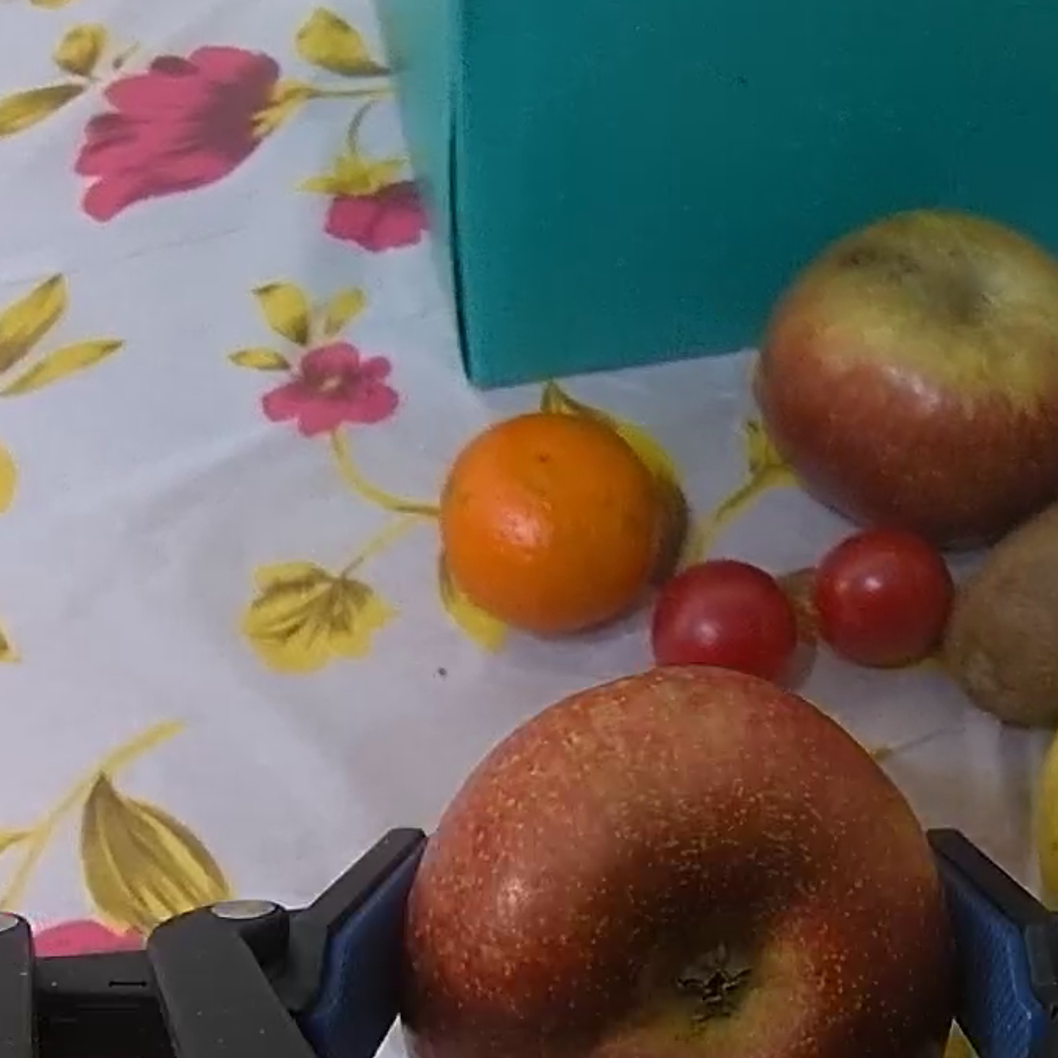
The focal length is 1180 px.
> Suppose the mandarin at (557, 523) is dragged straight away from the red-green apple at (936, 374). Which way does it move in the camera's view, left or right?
left
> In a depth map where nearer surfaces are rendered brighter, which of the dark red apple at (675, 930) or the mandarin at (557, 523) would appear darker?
the mandarin
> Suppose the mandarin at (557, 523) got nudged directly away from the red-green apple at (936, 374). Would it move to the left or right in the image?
left
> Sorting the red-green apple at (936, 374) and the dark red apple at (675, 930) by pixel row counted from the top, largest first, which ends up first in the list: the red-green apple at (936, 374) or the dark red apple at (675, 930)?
the dark red apple
